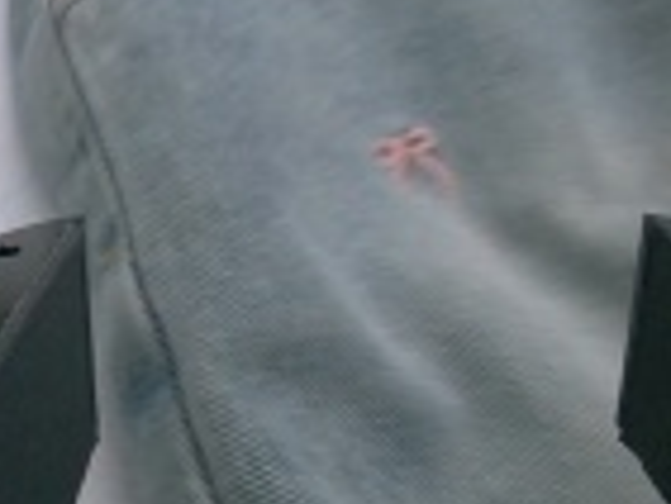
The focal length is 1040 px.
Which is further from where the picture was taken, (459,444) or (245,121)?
(245,121)

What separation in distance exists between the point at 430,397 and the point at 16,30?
0.388ft

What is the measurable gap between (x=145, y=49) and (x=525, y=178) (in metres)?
0.078

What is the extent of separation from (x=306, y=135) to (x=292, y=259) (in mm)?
30

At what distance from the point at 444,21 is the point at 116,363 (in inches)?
4.07

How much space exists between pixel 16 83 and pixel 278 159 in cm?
6.1

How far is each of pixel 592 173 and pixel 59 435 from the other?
143 millimetres

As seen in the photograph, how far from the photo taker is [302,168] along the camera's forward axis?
192 millimetres

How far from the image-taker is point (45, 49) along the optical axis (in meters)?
0.198

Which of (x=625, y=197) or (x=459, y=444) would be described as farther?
(x=625, y=197)

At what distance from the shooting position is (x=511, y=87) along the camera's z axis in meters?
0.217

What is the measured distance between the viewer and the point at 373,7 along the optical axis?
8.63 inches

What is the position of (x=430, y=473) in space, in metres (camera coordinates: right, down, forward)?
(0.015, 0.035, 0.165)

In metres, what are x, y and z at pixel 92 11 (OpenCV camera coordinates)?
(-0.047, -0.046, 0.197)

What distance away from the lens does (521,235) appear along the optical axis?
19.9 cm

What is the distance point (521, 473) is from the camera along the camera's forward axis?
16.8cm

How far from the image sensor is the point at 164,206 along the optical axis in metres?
0.178

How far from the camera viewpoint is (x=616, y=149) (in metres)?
0.217

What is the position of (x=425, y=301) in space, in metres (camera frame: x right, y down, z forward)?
(0.015, 0.009, 0.182)

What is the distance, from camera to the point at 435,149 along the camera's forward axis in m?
0.206
